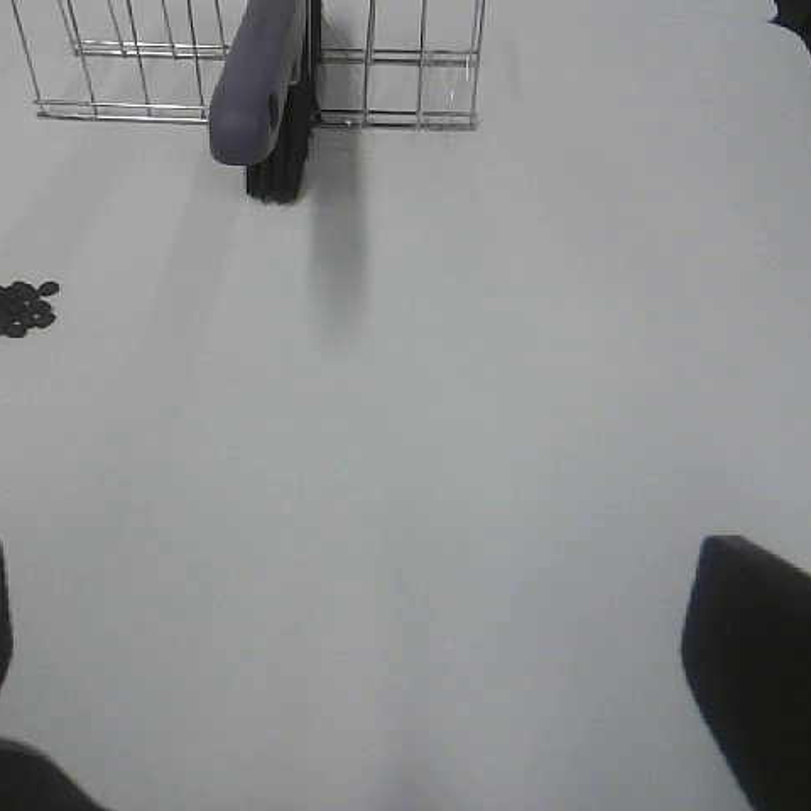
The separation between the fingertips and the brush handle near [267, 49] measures 31.5 centimetres.
